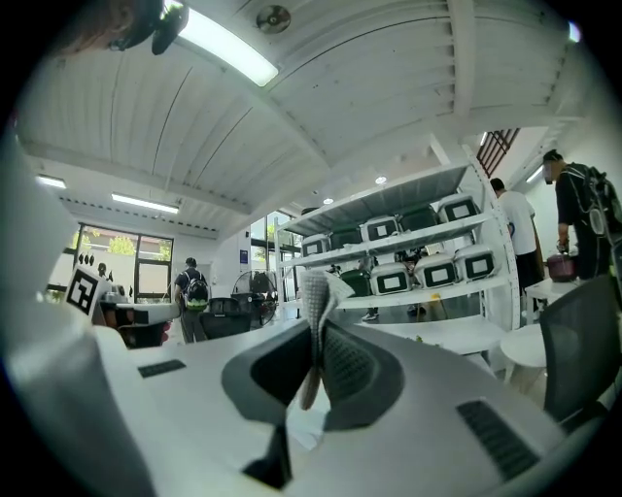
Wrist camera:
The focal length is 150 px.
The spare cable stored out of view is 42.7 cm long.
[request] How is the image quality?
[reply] It is brightly lit but a little soft, with strong fisheye distortion and dark corners.
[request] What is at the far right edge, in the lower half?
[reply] It is a dark chair with a curved backrest.
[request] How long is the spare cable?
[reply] 42.7 cm
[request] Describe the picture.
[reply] A fisheye view shows a gripper holding a textured cloth in a bright white room with shelves of bins, chairs and several people standing around.
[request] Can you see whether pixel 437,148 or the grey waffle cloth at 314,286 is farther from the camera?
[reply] The more distant is pixel 437,148.
